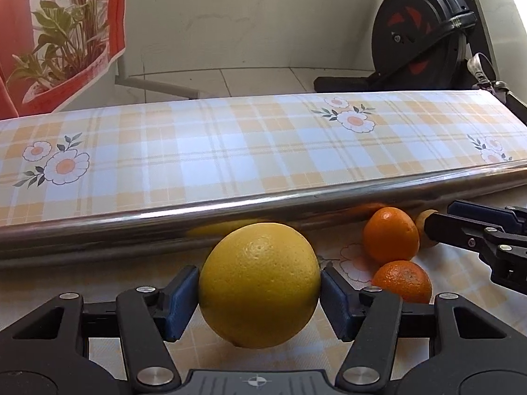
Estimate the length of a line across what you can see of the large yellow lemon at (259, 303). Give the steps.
Actual size: about 5.2 cm
Edges: (259, 223), (259, 349)
Size in pixels = 349 - 223 = 126 px
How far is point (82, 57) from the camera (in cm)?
77.9
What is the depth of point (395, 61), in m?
1.128
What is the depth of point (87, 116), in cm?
29.4
